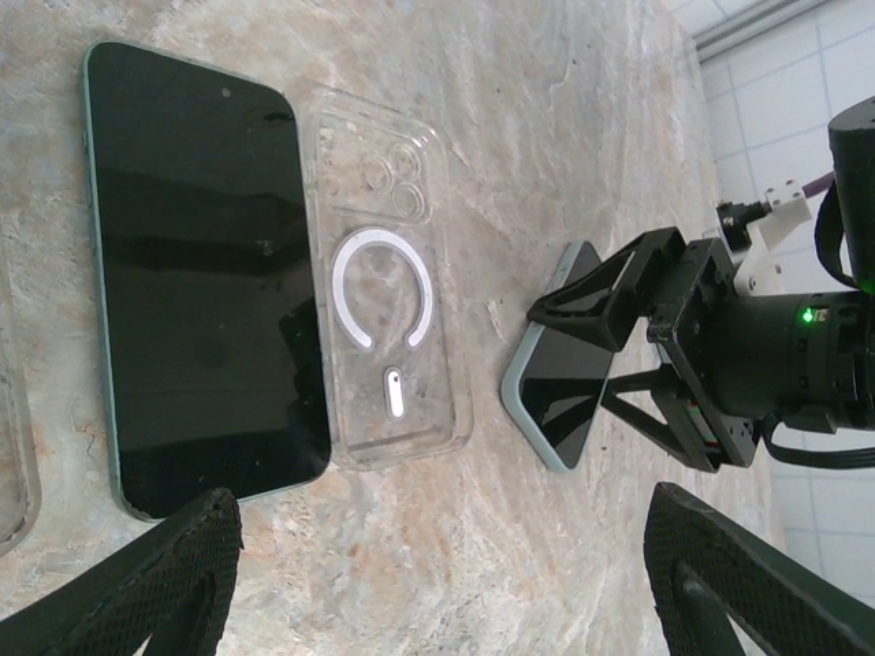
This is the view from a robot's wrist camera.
Question: If the next step is grabbing the phone near (213, 388), which way, left or right in the camera image, should the gripper head?
(A) left (B) right
Answer: A

Question: Should the gripper head left in the camera's view if it wants to get sideways closer to the phone near (213, 388)?
(A) no (B) yes
Answer: B

